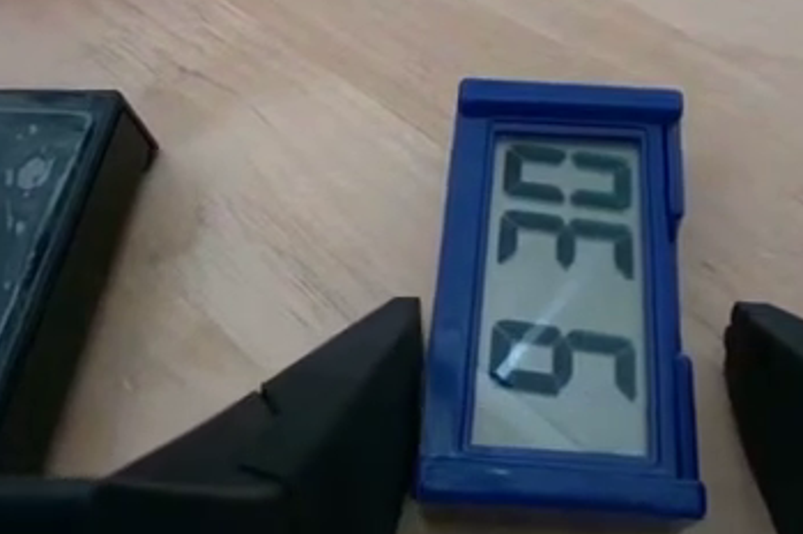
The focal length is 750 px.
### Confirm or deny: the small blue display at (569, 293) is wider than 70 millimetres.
no

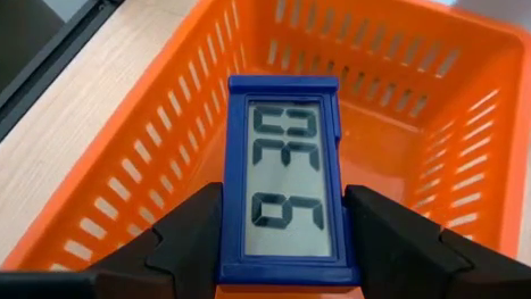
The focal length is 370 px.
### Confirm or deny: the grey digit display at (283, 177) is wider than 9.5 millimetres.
yes

